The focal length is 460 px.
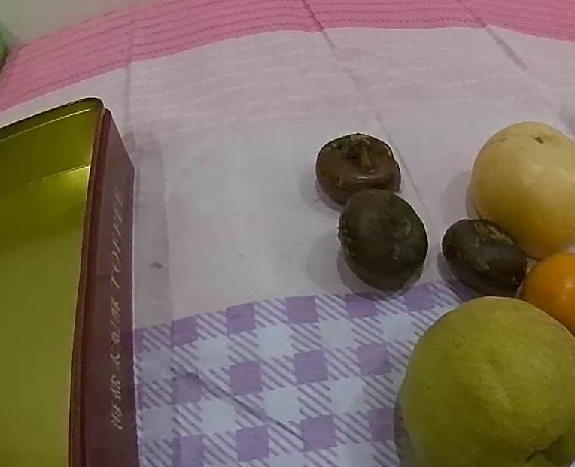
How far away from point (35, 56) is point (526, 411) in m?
0.479

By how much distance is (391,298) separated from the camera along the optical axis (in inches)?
7.43

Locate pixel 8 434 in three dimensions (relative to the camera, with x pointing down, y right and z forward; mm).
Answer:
(81, -121, 160)

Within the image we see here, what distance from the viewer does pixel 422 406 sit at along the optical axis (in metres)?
0.121

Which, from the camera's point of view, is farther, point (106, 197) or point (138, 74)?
point (138, 74)

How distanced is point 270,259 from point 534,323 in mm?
118

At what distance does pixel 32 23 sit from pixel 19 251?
1.072 feet

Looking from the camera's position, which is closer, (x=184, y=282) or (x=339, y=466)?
(x=339, y=466)

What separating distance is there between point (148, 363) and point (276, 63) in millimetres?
225

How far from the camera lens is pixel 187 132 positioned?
27.0 centimetres

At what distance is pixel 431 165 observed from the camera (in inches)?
9.39

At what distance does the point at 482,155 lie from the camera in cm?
20.0

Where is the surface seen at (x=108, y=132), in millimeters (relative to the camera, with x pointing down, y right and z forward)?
(-53, -86, 215)

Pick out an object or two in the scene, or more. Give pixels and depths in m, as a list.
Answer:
- pale yellow pear (533,201): 0.177 m
- big green pear (500,396): 0.105 m

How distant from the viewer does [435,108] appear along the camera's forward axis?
0.271 meters

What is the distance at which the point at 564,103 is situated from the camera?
27.0 cm

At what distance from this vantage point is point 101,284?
164 mm

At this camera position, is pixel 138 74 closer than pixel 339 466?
No
